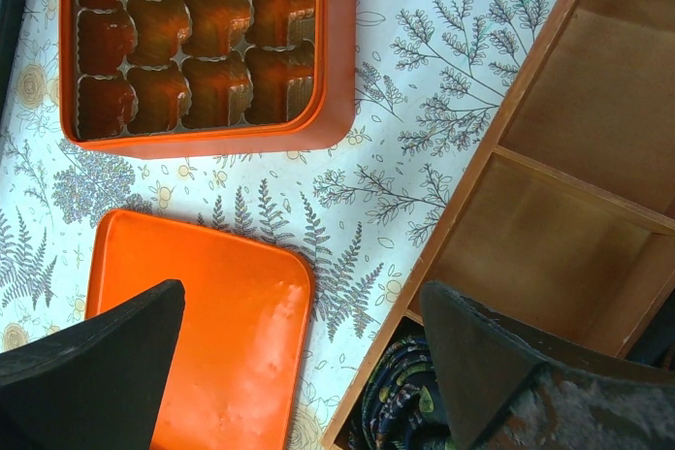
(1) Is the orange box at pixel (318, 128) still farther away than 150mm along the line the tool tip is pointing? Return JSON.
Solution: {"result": false}
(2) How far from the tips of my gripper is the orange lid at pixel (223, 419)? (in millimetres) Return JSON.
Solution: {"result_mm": 196}
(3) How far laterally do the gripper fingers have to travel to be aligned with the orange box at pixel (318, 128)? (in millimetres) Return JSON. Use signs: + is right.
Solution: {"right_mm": 9}
